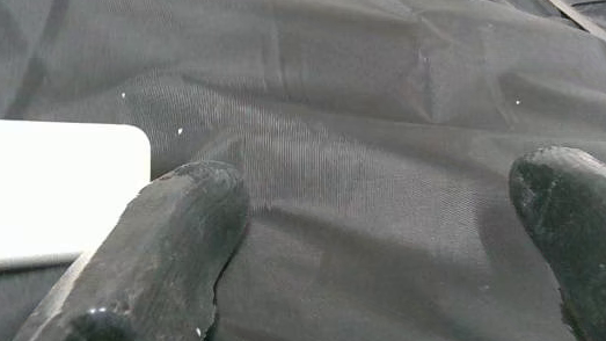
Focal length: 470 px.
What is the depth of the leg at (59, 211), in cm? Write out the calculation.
Actual span ≈ 2.9 cm
Opposite edges: (59, 123), (59, 263)
Apparent span = 263 - 123 = 140 px
Distance = focal length × actual span / apparent span = 470 × 2.9 / 140 = 9.7 cm
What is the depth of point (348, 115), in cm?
13.7
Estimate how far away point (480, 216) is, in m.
0.12
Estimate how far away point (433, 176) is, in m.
0.12
